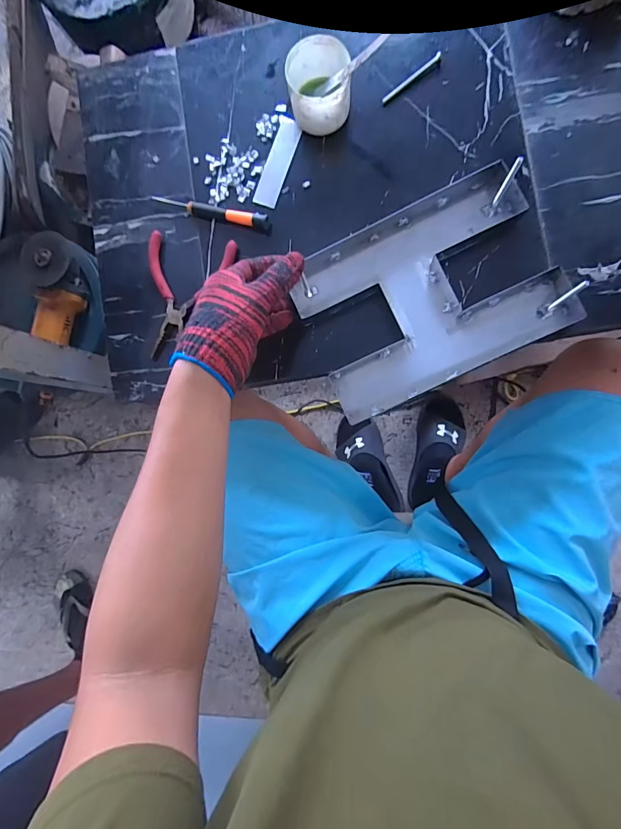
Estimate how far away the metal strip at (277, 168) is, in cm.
45.0
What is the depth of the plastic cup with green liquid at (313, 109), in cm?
42.3
